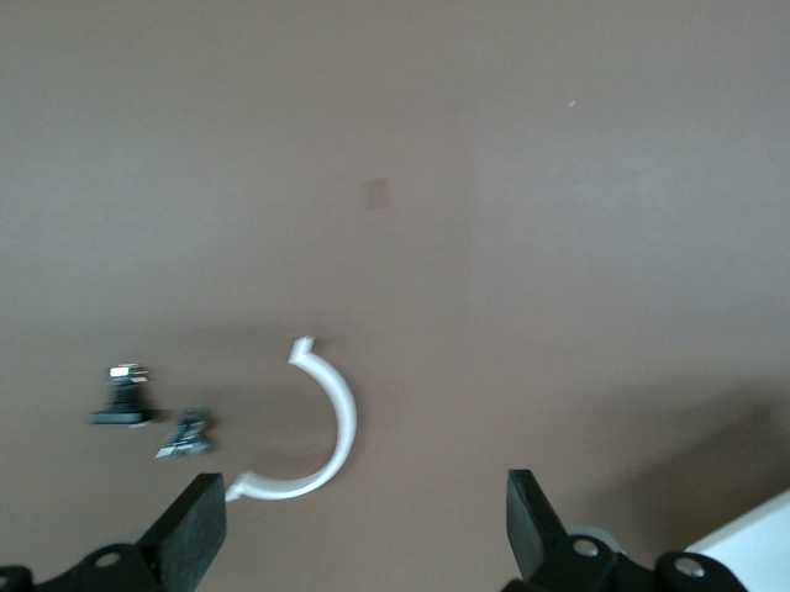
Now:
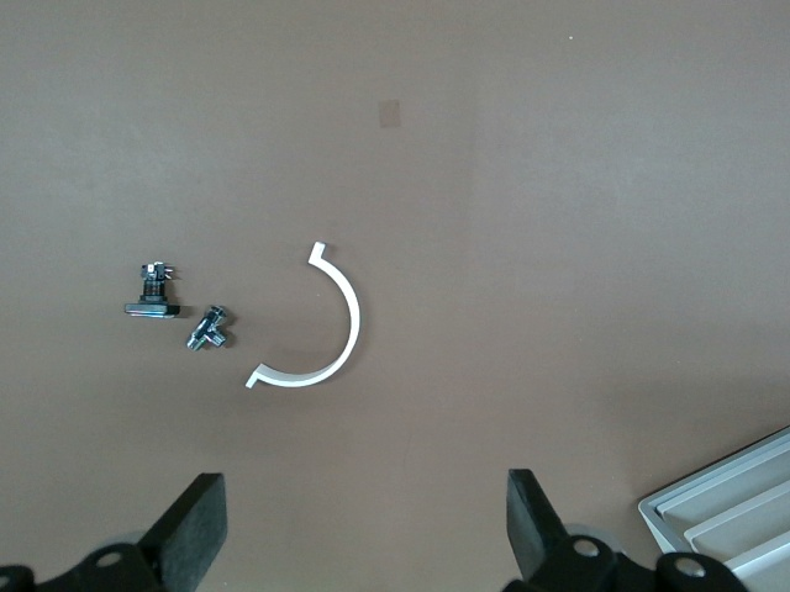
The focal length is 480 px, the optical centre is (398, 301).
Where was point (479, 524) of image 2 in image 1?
out of view
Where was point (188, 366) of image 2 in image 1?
[164, 476]
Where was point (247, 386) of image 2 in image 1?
[231, 499]
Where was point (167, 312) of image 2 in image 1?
[139, 419]
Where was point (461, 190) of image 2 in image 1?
[459, 273]
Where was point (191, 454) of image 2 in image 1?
hidden
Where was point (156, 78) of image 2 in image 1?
[122, 166]
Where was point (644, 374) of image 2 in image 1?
[677, 467]
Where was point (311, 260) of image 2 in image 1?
[297, 357]
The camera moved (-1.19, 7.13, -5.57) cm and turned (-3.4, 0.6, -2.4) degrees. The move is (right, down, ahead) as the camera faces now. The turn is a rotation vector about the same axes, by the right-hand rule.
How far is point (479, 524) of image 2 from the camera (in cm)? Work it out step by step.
Same point in image 1: out of view, so can't triangulate
Depth ≈ 61.7 cm
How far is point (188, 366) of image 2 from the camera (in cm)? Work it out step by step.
Same point in image 1: (164, 476)
Lens distortion: small
With the camera's turn undone = (164, 476) rotated by (3.4, -0.6, 2.4) degrees = (156, 435)
Shift in y = 435 - 366 = 69 px
Pixels from centre = 435 - 301 = 134 px
Depth = (focal length × move down - pixels from centre × move ahead) / shift = (480 × 7.13 - 134 × (-5.57)) / 69 = (3422.4 - (-746.38)) / 69 = 4168.78 / 69 = 60.4 cm
